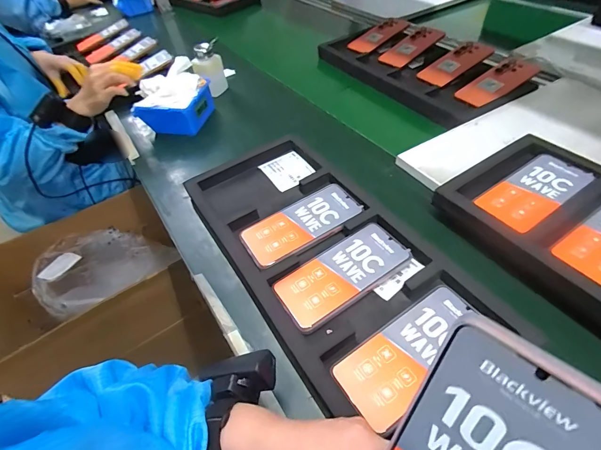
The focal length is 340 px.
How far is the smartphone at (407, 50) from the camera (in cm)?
85.4
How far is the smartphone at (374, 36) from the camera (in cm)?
92.7
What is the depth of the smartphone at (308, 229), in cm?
49.2
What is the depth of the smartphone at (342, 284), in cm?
43.0
